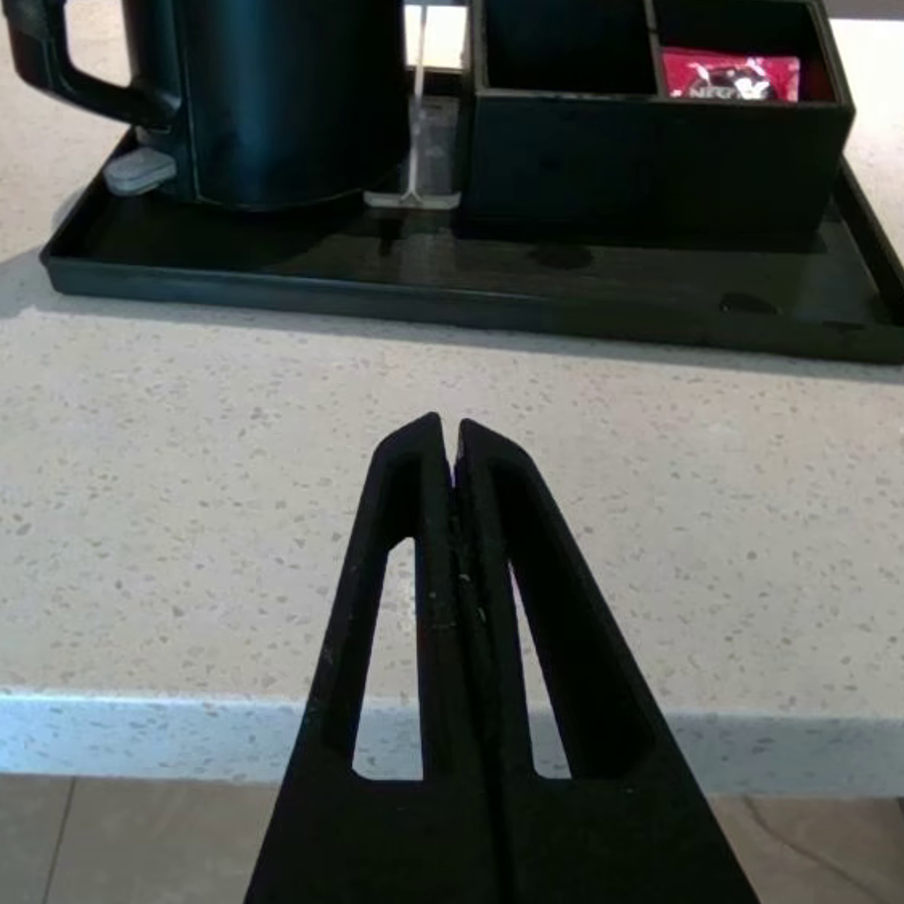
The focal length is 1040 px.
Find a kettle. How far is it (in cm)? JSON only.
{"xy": [279, 63], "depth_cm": 44.0}
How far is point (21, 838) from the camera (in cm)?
119.9
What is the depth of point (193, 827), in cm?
120.7
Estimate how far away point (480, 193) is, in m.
0.482
